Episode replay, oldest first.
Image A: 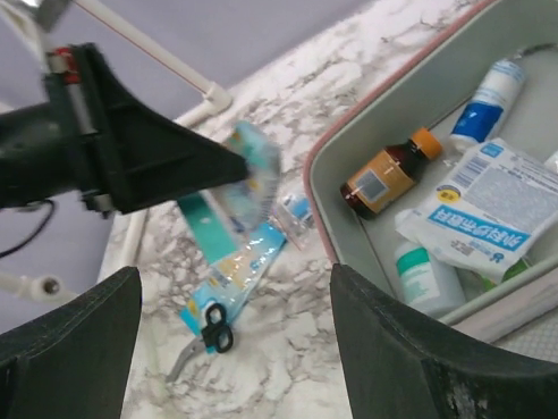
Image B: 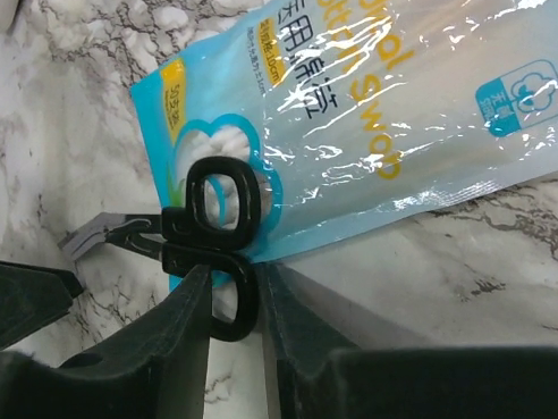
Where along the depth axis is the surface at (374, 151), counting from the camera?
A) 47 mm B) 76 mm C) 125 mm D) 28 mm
C)
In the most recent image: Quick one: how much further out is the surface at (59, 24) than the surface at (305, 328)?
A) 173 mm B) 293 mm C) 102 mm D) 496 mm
A)
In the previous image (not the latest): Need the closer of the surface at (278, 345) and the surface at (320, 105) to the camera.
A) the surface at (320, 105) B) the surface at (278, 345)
B)
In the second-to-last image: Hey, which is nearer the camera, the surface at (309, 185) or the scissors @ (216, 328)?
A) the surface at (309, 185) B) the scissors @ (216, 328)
A)
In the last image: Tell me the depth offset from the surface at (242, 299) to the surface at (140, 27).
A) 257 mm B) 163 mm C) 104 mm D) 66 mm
D)
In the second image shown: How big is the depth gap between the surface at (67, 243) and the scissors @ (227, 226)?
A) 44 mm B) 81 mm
B)
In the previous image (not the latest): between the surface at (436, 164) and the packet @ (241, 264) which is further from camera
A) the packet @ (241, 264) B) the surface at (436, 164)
A)
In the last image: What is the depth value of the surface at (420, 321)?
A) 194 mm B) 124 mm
B)
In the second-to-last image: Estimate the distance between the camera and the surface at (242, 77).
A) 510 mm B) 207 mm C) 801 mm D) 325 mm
C)
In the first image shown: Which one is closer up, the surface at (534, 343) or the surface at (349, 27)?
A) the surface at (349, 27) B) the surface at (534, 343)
B)
